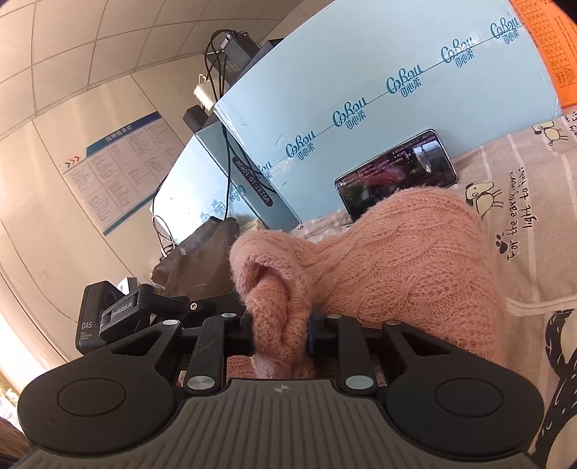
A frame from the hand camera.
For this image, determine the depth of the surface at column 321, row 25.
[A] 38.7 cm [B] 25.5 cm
[B] 25.5 cm
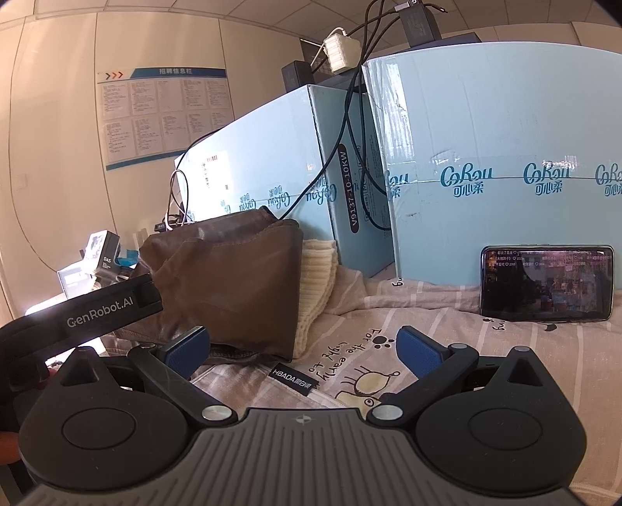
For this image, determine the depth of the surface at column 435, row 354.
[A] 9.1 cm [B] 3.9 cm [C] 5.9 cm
[A] 9.1 cm
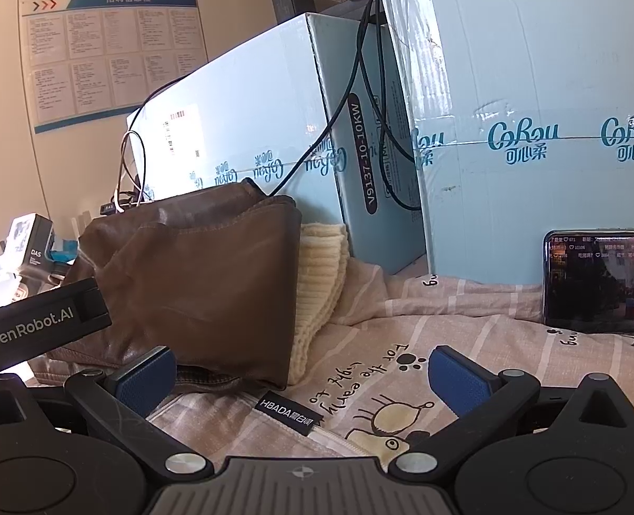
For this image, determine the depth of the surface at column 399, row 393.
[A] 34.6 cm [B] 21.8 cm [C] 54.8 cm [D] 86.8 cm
[B] 21.8 cm
